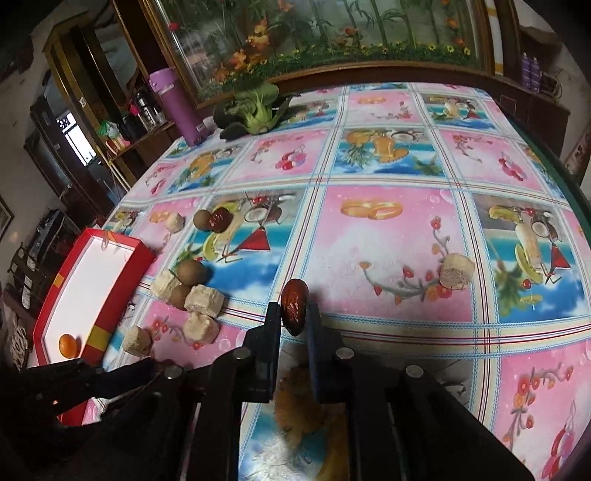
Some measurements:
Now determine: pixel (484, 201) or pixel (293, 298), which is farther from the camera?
pixel (484, 201)
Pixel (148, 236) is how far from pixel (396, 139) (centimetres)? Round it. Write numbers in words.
thirty-five centimetres
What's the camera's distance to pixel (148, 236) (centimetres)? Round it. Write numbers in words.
twenty-seven centimetres
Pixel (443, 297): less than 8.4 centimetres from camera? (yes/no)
no
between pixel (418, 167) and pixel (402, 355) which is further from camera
pixel (418, 167)
